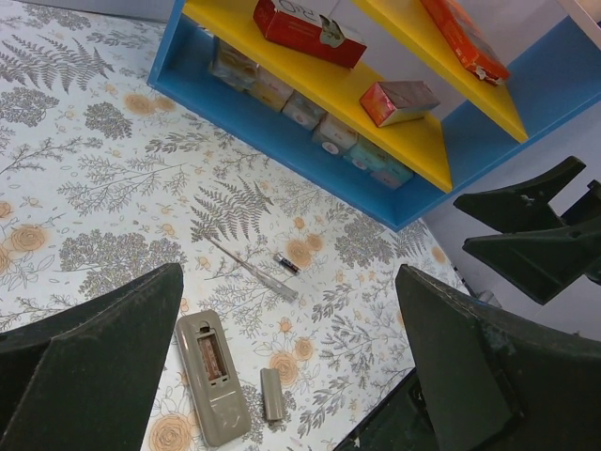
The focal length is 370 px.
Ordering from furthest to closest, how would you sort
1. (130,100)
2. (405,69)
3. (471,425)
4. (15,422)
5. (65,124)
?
(405,69) > (130,100) > (65,124) > (471,425) > (15,422)

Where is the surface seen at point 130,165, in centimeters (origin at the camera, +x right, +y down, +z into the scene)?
(-20.5, -8.0, 46.4)

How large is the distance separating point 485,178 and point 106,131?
684 millimetres

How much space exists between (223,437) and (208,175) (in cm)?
33.3

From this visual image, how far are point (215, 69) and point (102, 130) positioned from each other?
0.21 metres

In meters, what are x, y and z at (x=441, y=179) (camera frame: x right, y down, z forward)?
(0.248, -0.081, 0.611)

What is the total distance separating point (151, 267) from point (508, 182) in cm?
66.4

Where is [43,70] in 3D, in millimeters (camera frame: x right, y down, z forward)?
(-316, -200, 461)

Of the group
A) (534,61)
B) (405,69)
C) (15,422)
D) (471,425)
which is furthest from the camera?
(405,69)

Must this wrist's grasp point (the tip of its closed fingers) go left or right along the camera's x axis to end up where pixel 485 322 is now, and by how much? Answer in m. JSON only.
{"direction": "right", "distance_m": 0.046}

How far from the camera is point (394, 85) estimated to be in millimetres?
585

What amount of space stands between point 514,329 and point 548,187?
1.180ft

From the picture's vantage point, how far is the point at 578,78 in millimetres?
498

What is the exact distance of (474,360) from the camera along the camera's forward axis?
86 millimetres

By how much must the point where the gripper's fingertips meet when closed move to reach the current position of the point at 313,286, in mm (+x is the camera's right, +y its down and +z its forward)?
(30, 64, 383)

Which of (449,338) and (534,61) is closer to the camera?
(449,338)

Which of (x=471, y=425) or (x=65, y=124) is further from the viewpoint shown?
(x=65, y=124)

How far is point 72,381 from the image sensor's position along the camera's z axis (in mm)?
76

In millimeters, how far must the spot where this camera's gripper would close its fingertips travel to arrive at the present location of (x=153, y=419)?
284

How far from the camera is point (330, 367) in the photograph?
0.48m

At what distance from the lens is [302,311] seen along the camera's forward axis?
0.50 meters

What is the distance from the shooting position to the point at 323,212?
627 millimetres

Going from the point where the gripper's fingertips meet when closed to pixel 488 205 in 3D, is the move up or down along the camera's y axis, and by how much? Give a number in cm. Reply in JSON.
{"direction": "up", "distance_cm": 4.3}

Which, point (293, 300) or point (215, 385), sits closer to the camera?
point (215, 385)

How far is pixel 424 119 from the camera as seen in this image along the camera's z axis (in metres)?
0.70

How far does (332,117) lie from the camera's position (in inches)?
25.44

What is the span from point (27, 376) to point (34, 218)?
1.243 ft
